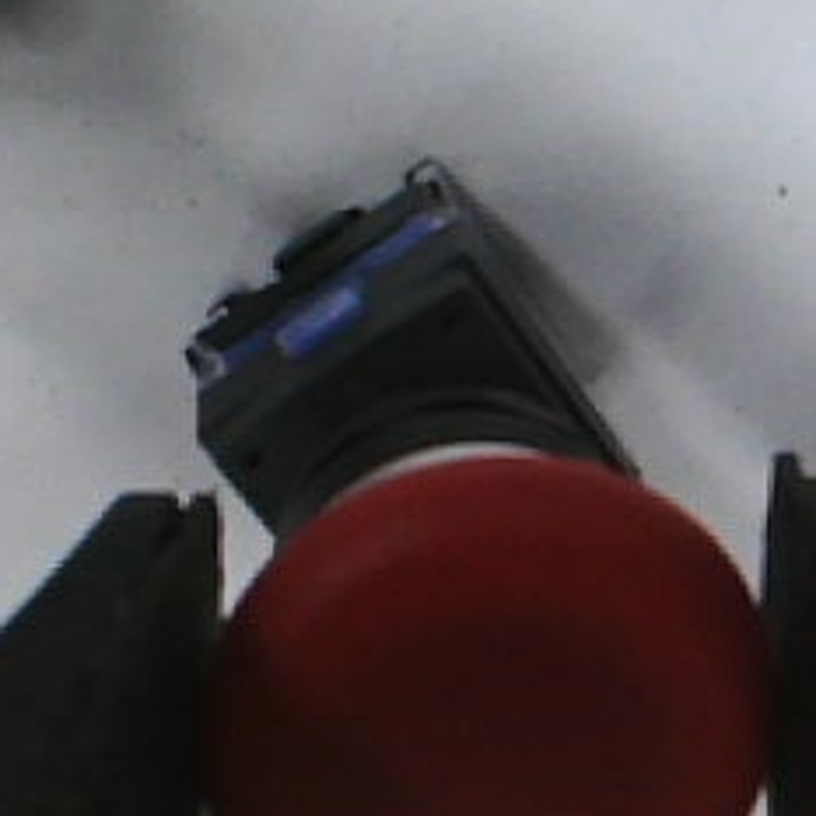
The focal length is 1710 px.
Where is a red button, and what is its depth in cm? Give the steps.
Location: (488, 716)
Edge pixels: (215, 723), (765, 723)
Size in the image = 765 - 215 = 550 px
Real size: about 3.7 cm
Distance = focal length * real size / size in the image = 1710 * 3.7 / 550 = 11.5 cm
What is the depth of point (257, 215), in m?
0.18
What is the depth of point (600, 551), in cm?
11.3
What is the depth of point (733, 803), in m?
0.12
